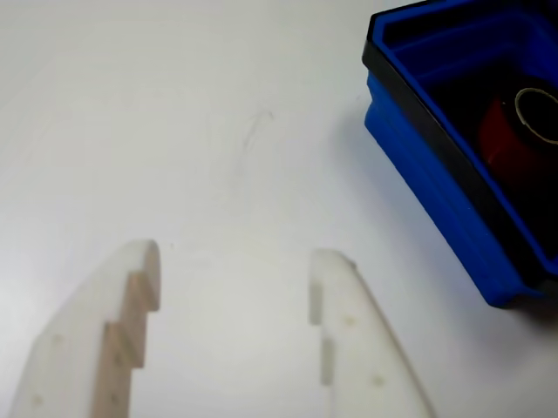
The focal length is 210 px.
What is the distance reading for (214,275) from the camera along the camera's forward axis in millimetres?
219

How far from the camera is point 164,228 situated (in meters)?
0.230

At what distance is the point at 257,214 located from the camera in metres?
0.236

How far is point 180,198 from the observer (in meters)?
0.238

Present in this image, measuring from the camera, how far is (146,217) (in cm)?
23.2

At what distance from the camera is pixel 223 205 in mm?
238

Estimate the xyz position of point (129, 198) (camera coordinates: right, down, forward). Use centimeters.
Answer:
(-15.8, -1.1, 23.7)

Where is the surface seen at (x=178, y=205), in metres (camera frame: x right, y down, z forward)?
(-0.104, -0.003, 0.237)

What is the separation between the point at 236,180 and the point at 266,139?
6.3 cm

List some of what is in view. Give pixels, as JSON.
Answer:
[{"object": "box", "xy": [433, 189]}, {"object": "roll", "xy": [507, 132]}]

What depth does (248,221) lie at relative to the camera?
234 millimetres

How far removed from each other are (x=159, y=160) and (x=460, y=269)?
1.159 feet

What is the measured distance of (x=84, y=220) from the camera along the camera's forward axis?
230mm
